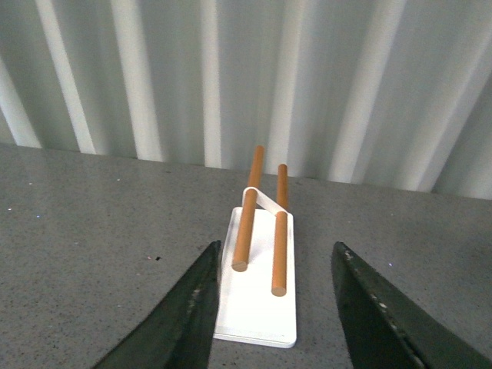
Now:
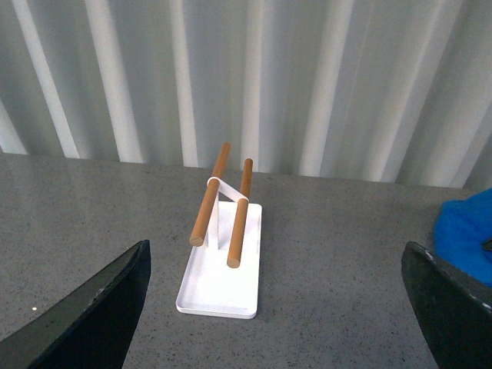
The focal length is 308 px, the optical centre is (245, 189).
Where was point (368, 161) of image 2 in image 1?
[404, 168]
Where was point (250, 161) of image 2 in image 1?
[285, 167]
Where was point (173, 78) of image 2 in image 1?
[200, 72]
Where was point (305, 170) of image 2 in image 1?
[336, 175]
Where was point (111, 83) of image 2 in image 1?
[134, 76]
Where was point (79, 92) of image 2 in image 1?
[98, 85]
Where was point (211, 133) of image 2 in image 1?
[237, 132]
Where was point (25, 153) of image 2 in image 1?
[39, 147]
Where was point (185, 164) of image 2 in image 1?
[207, 165]
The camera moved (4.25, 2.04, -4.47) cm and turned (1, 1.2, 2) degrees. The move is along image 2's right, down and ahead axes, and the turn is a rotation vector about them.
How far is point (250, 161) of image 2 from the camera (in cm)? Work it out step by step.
In image 1: (285, 167)
Lens distortion: small
Corrected for the turn = (285, 167) rotated by (-1, -1.2, -2) degrees = (278, 171)
Shift in x = 278 − 250 = 28 px
Pixels from centre = 278 − 245 = 33 px
Depth = (focal length × move right − pixels from centre × move ahead) / shift = (308 × 4.25 − 33 × (-4.47)) / 28 = (1309 − (-147.51)) / 28 = 1456.51 / 28 = 52.0 cm
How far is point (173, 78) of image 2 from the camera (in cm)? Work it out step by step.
In image 1: (200, 72)
Lens distortion: small
Corrected for the turn = (200, 72) rotated by (-1, -1.2, -2) degrees = (190, 79)
Shift in x = 190 − 173 = 17 px
Pixels from centre = 190 − 245 = -55 px
Depth = (focal length × move right − pixels from centre × move ahead) / shift = (308 × 4.25 − (-55) × (-4.47)) / 17 = (1309 − 245.85) / 17 = 1063.15 / 17 = 62.5 cm
